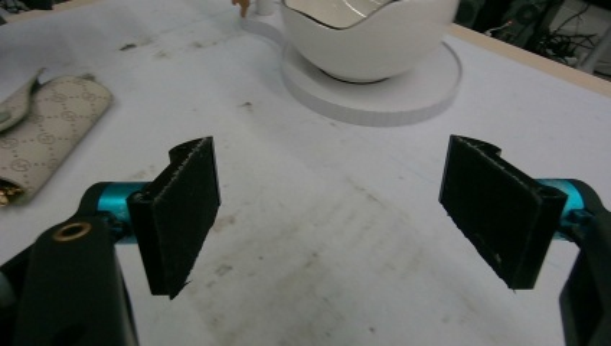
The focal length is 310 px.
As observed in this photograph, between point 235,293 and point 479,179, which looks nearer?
point 479,179

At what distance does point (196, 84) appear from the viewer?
281 mm

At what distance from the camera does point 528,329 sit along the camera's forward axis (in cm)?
15.3

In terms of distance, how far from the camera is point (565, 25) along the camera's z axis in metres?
1.582

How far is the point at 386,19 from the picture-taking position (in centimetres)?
19.6

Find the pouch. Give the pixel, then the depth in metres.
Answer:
(43,136), 0.208 metres

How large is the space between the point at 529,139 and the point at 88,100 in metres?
0.342

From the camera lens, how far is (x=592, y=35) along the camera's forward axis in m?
1.507

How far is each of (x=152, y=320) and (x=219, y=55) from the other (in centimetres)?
25.2

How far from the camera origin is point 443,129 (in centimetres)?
24.7

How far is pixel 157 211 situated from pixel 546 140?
0.282 m

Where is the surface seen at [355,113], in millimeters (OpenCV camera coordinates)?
(39, -47, 240)

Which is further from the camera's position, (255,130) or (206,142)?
(255,130)

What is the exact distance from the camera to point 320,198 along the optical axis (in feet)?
0.651

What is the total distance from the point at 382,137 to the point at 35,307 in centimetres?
21.9

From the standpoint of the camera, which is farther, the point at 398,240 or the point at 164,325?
the point at 398,240

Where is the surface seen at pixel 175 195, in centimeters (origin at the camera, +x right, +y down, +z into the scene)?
(-3.4, 0.6, 8.2)

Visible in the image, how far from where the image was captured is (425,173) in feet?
0.706
